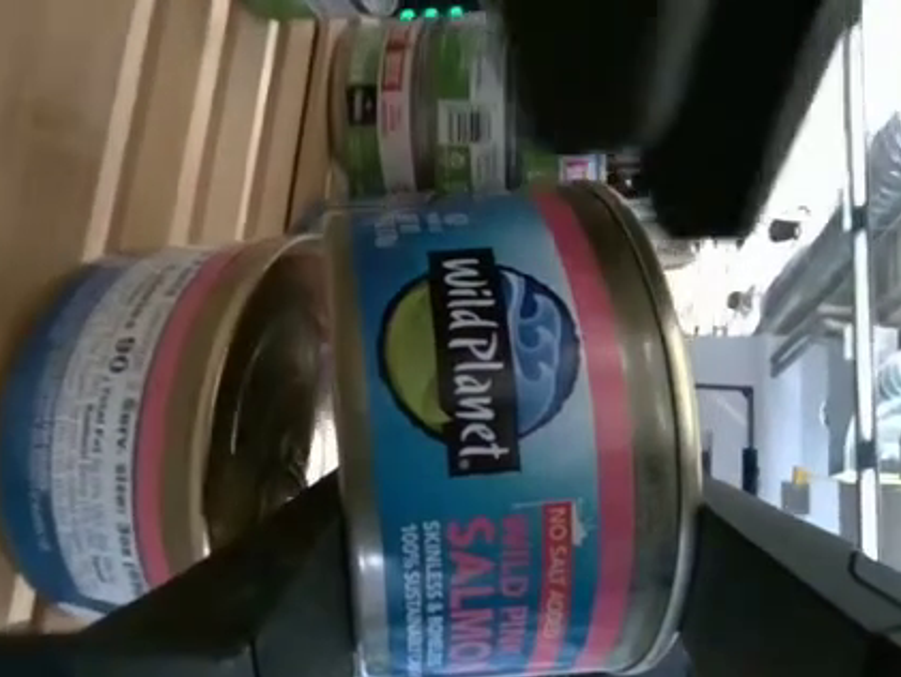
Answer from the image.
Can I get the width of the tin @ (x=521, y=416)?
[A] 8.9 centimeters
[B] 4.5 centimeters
B
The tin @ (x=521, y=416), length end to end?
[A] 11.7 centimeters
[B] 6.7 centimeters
B
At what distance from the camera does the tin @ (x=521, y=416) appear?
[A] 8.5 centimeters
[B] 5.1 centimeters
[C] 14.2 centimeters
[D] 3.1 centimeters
A
